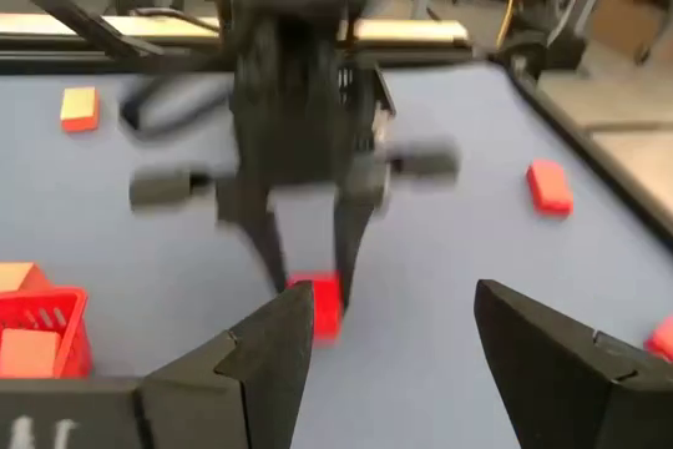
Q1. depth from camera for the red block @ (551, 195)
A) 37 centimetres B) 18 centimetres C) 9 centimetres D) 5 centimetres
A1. A)

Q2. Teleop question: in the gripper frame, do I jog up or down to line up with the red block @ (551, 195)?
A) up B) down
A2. B)

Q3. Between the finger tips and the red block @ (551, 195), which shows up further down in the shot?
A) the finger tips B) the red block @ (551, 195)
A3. A)

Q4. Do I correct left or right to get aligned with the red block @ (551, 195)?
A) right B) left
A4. A)

